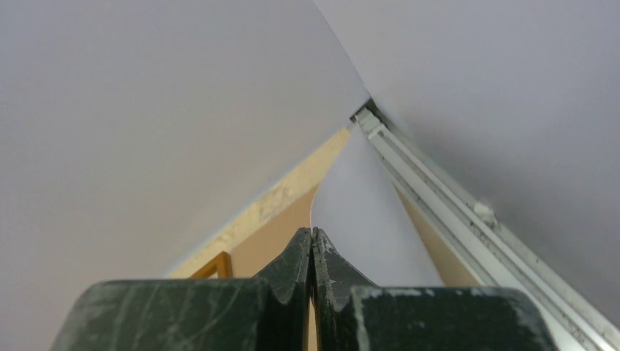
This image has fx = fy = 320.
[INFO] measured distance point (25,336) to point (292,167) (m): 0.733
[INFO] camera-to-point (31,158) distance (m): 0.503
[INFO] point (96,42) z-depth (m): 0.441
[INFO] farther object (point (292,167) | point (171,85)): point (292,167)
